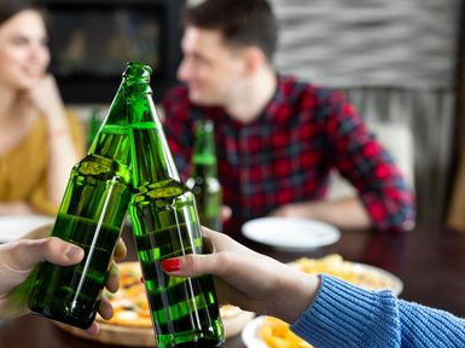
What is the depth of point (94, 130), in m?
1.625
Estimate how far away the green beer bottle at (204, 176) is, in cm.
156.5
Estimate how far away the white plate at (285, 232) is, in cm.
166.5
